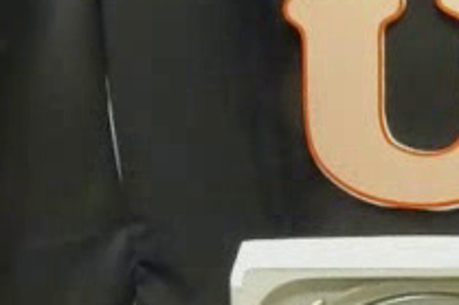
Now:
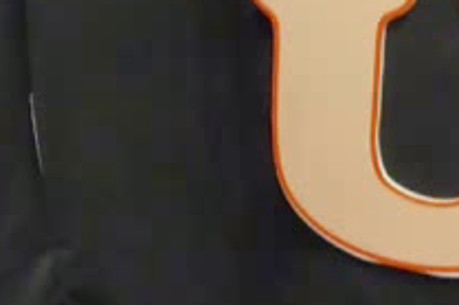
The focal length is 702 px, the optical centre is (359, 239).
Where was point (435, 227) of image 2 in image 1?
[429, 172]
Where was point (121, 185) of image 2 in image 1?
[184, 167]
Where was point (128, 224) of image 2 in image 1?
[189, 199]
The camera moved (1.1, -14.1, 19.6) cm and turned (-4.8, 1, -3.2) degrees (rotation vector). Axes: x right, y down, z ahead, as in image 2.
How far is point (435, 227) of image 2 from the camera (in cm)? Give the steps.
In image 1: (429, 172)
Lens distortion: too large to triangulate
Estimated depth ≈ 61.7 cm
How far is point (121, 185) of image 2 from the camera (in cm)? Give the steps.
In image 1: (184, 167)
Lens distortion: too large to triangulate
Estimated depth ≈ 75.7 cm
